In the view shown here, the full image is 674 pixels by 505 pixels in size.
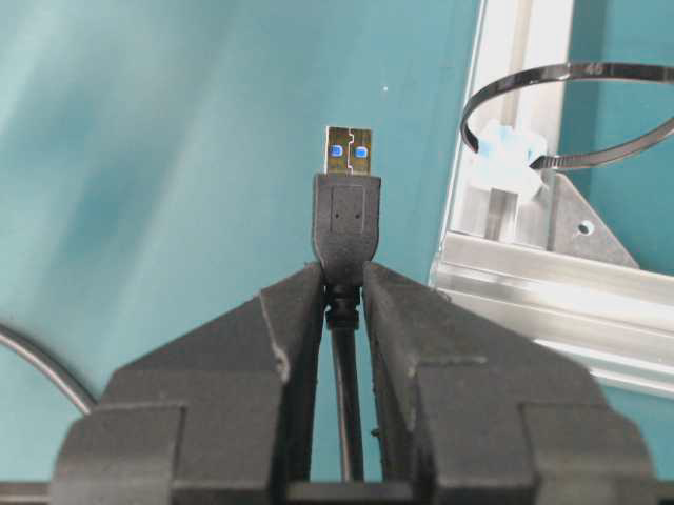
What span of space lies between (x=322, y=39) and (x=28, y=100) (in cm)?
11.2

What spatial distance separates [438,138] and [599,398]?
18.4 cm

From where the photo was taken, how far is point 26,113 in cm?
25.2

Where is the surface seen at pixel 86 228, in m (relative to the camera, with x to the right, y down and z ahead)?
(-0.085, -0.011, 0.236)

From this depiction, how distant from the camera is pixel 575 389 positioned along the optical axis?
0.077 metres

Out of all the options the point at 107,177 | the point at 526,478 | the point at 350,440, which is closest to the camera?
the point at 526,478

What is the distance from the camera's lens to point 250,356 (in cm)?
8.6

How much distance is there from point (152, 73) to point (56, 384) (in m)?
0.120

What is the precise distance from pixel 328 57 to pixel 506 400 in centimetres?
20.9

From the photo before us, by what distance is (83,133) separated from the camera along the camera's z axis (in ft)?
0.817

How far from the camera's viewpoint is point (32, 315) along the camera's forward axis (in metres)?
0.225

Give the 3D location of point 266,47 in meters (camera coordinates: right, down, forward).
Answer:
(-0.025, -0.082, 0.263)

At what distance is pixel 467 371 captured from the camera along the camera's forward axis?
80 mm

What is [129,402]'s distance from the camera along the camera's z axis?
0.074 meters

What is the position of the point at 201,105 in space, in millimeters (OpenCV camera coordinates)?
(-49, -58, 253)

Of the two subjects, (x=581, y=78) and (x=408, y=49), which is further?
(x=408, y=49)

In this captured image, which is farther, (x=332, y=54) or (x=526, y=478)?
(x=332, y=54)

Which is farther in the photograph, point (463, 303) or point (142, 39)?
point (142, 39)

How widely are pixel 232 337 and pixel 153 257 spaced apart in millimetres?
146

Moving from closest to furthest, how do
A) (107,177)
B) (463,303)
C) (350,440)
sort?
(350,440)
(463,303)
(107,177)

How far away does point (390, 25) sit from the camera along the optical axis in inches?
10.49

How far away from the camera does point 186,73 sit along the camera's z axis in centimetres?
25.8
